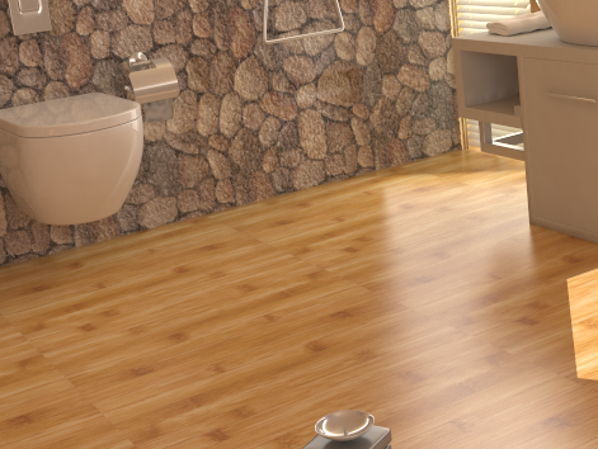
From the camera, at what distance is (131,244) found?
12.5 ft

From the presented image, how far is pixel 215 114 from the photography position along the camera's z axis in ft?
13.0

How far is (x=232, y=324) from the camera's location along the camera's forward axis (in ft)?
9.81

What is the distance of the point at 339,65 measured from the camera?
164 inches

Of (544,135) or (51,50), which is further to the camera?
(51,50)

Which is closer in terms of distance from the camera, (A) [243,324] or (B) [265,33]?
(A) [243,324]

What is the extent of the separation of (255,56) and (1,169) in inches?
38.1

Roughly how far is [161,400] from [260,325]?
1.43ft

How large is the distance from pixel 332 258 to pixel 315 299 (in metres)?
0.35

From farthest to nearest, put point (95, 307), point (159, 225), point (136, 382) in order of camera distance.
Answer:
point (159, 225) > point (95, 307) > point (136, 382)

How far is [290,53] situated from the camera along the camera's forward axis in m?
4.06

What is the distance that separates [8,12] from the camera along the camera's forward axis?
11.7ft

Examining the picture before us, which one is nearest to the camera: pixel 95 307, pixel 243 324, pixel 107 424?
pixel 107 424

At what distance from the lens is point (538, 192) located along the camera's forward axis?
3.41 metres

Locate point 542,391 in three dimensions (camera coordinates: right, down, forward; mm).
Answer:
(516, 352, 2378)

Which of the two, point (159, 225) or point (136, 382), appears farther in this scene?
point (159, 225)

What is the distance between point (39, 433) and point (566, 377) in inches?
45.0

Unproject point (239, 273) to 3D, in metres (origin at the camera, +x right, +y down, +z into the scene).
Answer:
(-0.17, 0.14, 3.38)

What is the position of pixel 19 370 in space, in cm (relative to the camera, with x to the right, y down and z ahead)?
(-68, 36, 287)

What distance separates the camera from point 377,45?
13.9 feet

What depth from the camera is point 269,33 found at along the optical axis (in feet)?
13.1

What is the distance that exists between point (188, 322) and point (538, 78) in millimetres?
1240

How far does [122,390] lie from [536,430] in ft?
3.23
